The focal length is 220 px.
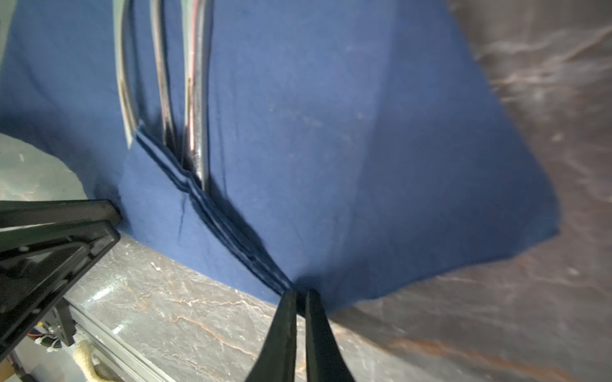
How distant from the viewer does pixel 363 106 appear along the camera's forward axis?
61 millimetres

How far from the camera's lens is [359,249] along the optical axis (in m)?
0.081

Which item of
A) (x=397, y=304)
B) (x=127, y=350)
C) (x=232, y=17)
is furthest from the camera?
(x=127, y=350)

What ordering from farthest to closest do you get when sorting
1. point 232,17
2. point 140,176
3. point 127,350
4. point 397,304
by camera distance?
1. point 127,350
2. point 140,176
3. point 397,304
4. point 232,17

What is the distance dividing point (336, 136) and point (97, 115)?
12.6cm

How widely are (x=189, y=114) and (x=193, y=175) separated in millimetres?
26

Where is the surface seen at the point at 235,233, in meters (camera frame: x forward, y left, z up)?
(0.099, 0.032, -0.018)

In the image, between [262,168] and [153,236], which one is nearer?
[262,168]

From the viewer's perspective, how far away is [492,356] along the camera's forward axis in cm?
7.6

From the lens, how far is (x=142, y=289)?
0.161 meters

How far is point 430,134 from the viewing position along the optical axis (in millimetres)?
60

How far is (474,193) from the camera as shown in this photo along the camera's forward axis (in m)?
0.063

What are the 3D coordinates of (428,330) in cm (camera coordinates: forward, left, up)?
(8.3, -4.5, -4.8)

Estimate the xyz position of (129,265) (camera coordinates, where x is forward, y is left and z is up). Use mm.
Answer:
(157, 130, -51)

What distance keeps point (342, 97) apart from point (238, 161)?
0.046m

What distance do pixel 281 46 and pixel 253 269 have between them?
0.281ft

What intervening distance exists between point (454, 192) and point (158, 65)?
112mm

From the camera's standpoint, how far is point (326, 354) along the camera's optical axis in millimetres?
62

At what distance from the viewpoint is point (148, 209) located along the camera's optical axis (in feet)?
0.382

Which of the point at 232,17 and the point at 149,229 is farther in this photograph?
the point at 149,229

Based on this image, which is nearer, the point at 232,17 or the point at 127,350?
the point at 232,17

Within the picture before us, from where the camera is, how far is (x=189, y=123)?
0.086 m

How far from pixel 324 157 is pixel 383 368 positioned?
0.294 ft
